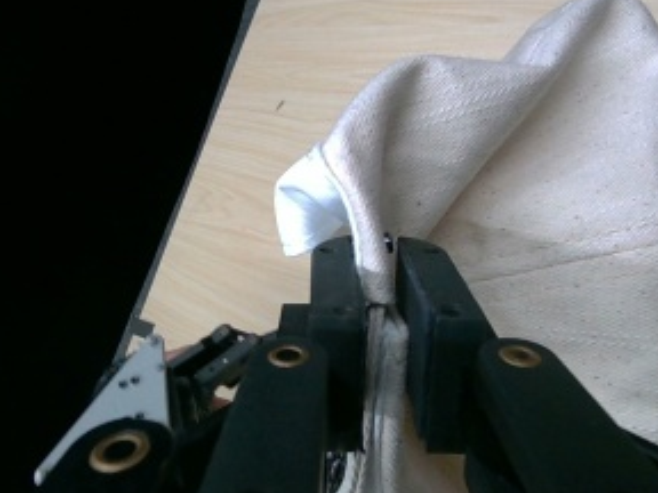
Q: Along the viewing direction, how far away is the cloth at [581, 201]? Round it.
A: I'd estimate 0.16 metres.
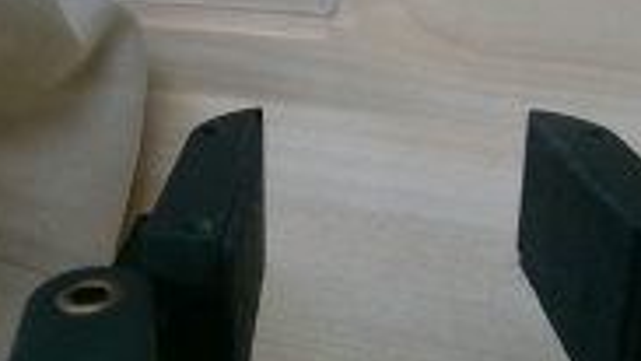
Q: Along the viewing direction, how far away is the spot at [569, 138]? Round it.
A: I'd estimate 0.09 metres.
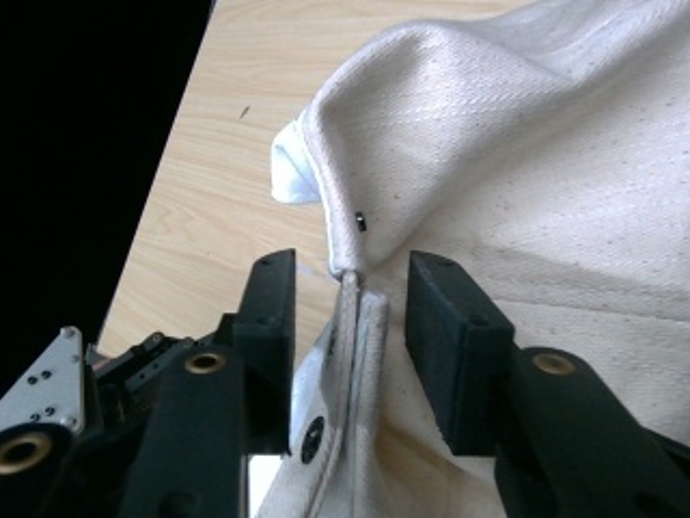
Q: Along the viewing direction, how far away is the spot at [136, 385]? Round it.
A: I'd estimate 0.28 metres.
